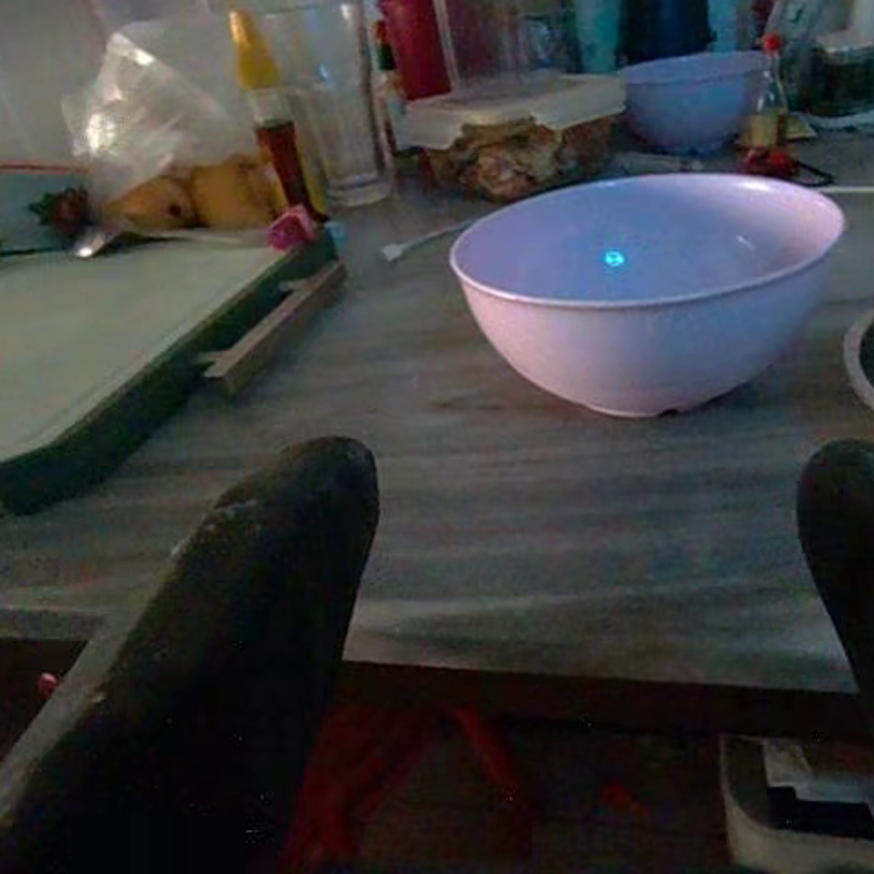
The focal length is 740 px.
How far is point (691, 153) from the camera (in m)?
0.575
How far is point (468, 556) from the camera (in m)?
0.221
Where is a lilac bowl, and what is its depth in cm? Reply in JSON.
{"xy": [649, 284], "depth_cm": 31.0}
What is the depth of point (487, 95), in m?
0.531
